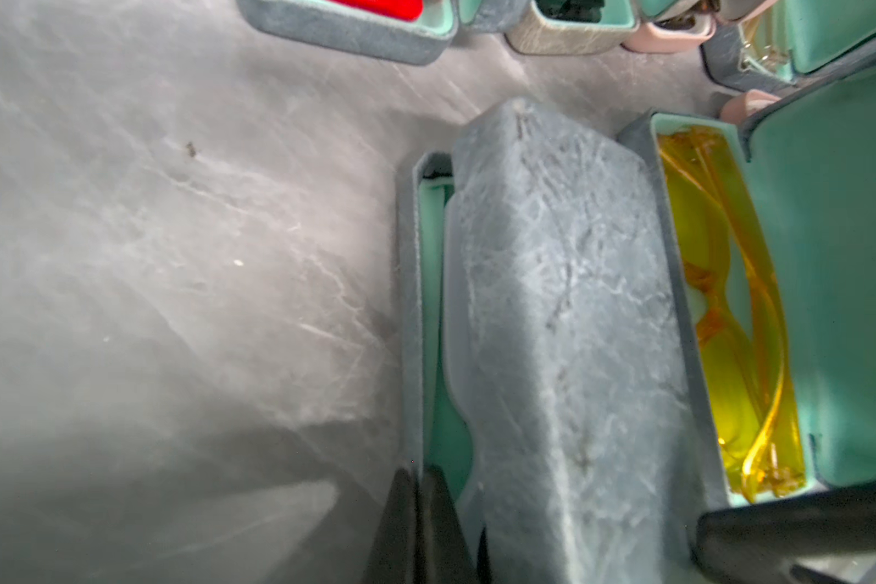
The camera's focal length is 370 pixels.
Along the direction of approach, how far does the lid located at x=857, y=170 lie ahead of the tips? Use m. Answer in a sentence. The fingertips would draw even with the lid located at x=857, y=170 after a forward move of 0.093 m.
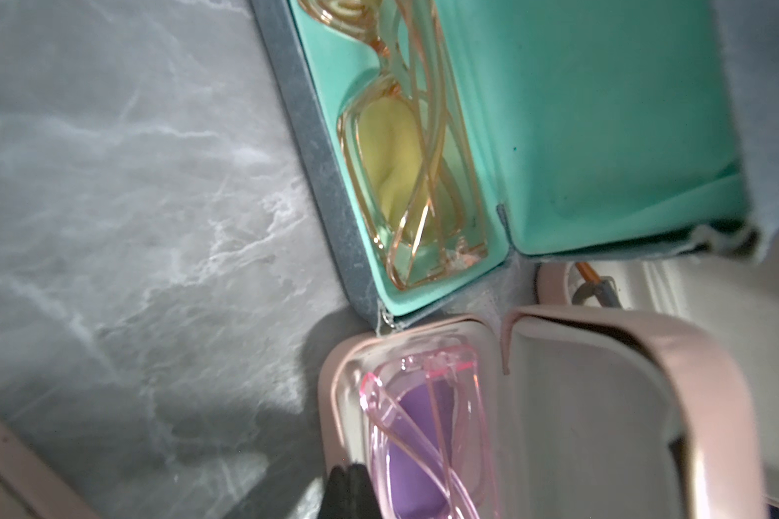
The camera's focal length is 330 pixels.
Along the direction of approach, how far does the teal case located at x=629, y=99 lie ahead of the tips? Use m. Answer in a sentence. The fingertips would draw even with the teal case located at x=629, y=99 after a forward move of 0.026 m.
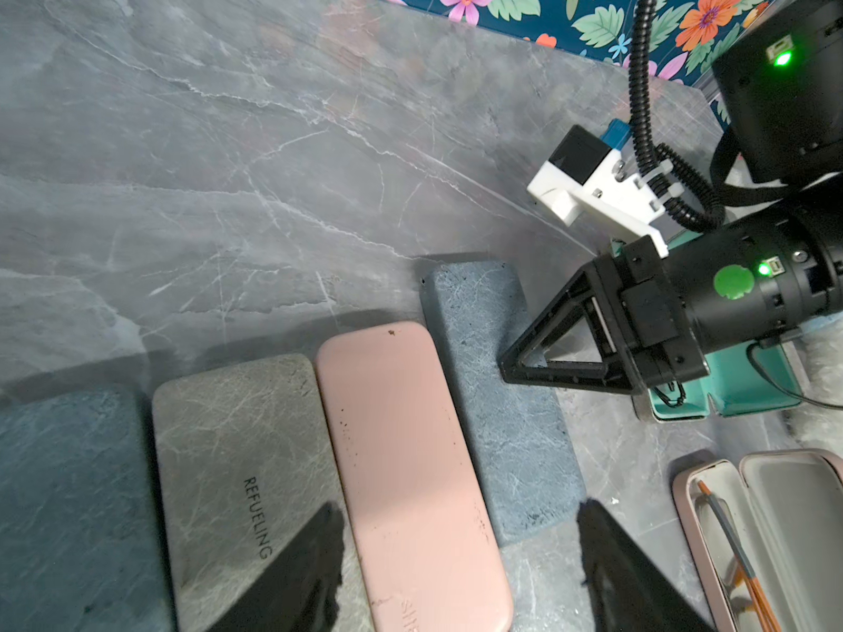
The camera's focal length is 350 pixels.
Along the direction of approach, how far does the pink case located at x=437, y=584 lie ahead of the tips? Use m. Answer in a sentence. The fingertips would draw even with the pink case located at x=437, y=584 after a forward move of 0.035 m.
